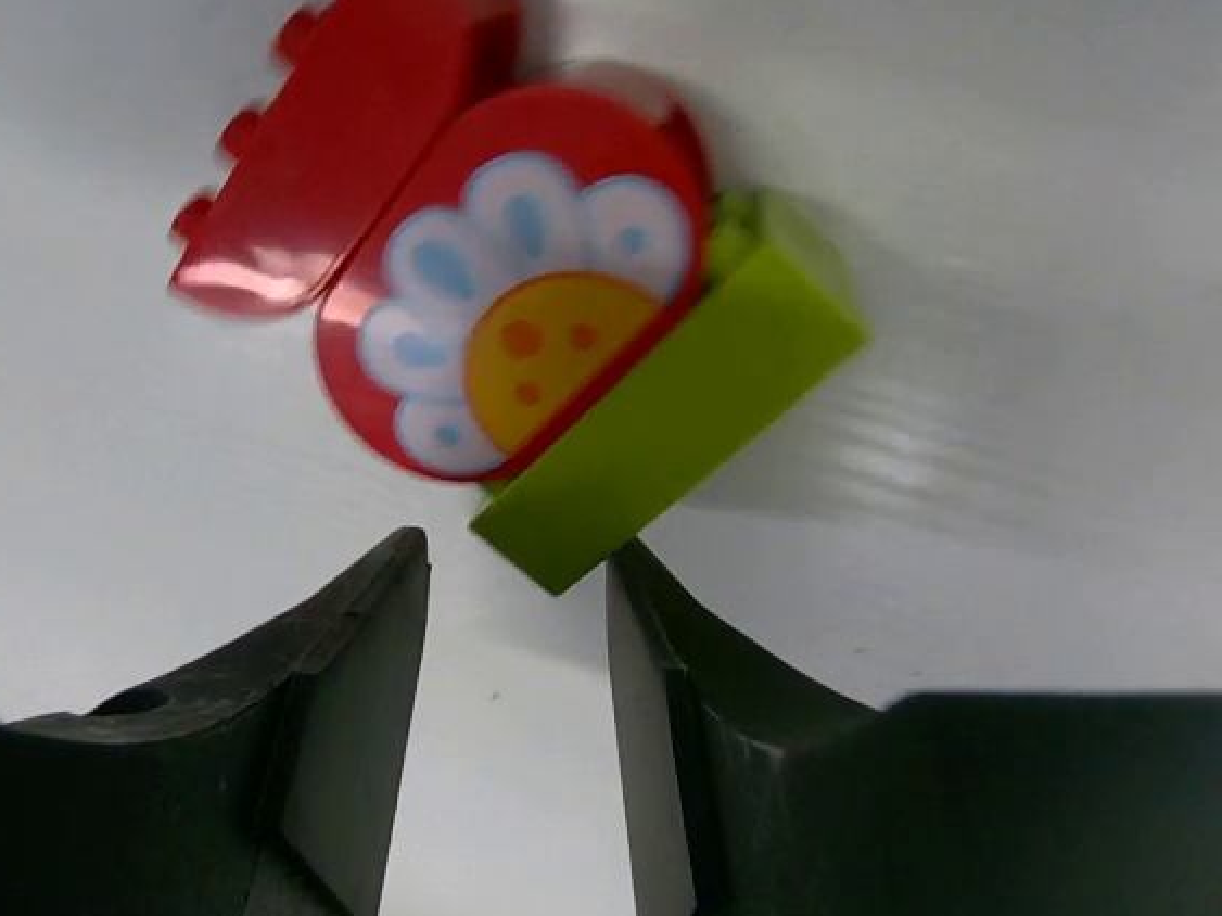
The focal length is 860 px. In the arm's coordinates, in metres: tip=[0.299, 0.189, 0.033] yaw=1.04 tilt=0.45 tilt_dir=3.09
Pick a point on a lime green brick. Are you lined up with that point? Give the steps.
Lime green brick: pixel (775, 324)
Going straight down, the gripper lands at: (539, 491)
Offset right in the picture: about 0.039 m
Offset up in the picture: about 0.048 m
Picture right, in the arm's axes = (cos(yaw), sin(yaw)) = (cos(1.04), sin(1.04)) = (0.506, 0.862)
Picture up, in the arm's axes = (-sin(yaw), cos(yaw)) = (-0.862, 0.506)
Move = offset right * picture right + offset up * picture up = 0.039 * (0.506, 0.862) + 0.048 * (-0.862, 0.506) = (-0.022, 0.058) m
Target = tip + move = (0.299, 0.189) + (-0.022, 0.058) = (0.277, 0.247) m
Length of the move = sqrt((-0.022)^2 + 0.058^2) = 0.062 m
Lined up (within 0.02 m)? 0.062 >= 0.02, so no
